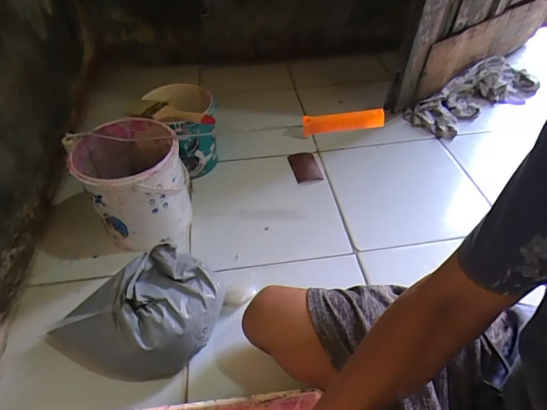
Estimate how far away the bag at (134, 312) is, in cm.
53.9
